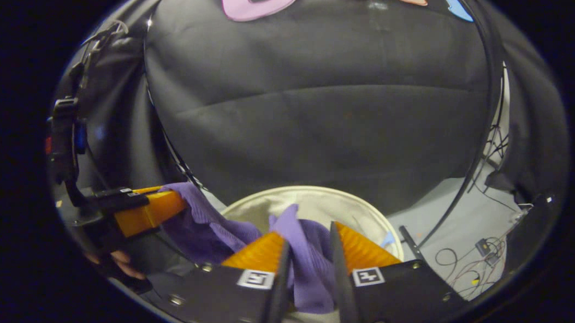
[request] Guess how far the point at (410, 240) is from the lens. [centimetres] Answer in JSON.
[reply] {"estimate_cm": 71.0}
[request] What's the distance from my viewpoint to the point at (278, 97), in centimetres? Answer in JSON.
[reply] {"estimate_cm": 45.4}
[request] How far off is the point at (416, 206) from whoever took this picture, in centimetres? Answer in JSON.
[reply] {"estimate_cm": 87.7}
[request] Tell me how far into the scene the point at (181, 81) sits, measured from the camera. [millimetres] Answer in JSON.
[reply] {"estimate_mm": 464}
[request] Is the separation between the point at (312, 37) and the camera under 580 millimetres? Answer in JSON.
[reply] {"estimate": true}
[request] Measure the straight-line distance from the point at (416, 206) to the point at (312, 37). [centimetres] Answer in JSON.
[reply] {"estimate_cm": 118.4}
